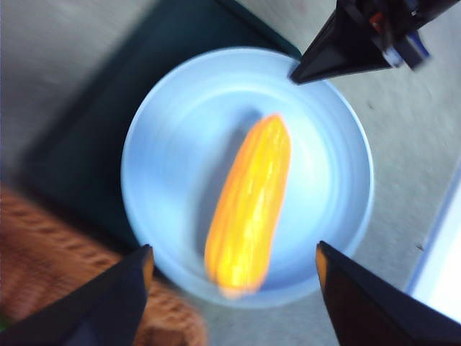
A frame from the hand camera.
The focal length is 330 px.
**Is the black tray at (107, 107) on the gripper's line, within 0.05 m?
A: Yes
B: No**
B

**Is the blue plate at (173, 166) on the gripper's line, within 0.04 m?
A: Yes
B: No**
B

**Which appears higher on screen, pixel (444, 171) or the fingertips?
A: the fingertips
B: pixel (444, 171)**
B

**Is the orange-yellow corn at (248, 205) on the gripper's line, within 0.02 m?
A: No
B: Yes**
A

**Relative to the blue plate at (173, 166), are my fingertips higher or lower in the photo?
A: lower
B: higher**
A

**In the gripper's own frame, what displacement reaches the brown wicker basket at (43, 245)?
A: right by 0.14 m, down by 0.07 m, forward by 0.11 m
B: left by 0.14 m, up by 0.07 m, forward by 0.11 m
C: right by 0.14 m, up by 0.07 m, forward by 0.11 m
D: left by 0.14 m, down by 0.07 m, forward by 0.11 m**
D

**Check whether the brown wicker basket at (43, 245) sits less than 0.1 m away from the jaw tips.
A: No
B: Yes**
A

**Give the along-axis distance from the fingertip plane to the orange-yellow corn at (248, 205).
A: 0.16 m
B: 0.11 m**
B

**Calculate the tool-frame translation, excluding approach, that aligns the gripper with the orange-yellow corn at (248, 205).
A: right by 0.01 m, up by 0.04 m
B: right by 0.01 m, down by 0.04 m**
B

